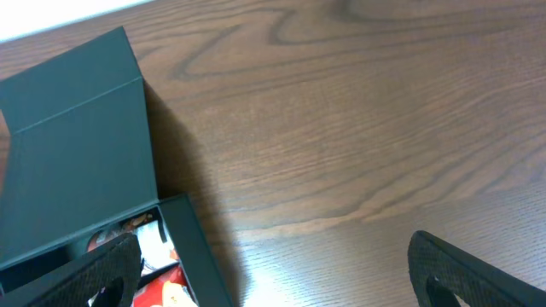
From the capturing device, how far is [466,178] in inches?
13.52

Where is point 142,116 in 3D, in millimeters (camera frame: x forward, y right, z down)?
(341, -159, -44)

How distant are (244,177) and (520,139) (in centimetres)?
34.9

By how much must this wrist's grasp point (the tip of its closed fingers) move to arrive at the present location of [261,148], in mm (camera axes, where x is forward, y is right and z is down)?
(266, -11, -39)

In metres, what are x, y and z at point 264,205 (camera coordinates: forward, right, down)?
(0.359, -0.008, 0.070)

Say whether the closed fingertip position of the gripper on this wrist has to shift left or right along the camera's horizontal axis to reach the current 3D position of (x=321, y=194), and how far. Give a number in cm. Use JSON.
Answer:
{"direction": "right", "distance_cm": 6.5}

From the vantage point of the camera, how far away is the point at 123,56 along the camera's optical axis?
0.375m

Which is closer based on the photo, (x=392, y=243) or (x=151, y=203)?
(x=151, y=203)

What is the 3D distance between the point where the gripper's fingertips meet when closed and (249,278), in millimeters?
294

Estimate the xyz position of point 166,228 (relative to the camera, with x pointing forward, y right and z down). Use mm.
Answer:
(283, -106, 79)

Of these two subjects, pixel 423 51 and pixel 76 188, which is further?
pixel 423 51

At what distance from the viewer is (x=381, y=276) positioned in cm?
34.7

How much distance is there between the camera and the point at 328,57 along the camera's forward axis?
35.8cm

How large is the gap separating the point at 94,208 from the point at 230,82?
21.8 cm

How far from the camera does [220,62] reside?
367 millimetres

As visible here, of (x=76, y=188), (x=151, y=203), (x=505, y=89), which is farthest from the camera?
(x=505, y=89)

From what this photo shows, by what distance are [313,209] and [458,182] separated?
0.604ft

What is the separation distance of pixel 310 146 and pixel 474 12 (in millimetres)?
268

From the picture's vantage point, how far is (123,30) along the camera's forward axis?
37.6cm

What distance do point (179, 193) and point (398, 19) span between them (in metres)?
0.364

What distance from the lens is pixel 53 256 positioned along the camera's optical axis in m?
0.355

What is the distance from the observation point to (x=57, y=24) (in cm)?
38.3

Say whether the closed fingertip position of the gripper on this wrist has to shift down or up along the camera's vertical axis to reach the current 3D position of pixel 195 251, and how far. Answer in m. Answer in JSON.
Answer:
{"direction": "down", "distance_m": 0.081}

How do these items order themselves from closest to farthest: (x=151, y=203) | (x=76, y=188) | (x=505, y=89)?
1. (x=151, y=203)
2. (x=76, y=188)
3. (x=505, y=89)

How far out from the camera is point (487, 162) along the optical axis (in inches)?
13.48

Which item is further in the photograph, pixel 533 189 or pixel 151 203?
pixel 533 189

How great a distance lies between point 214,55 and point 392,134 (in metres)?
0.253
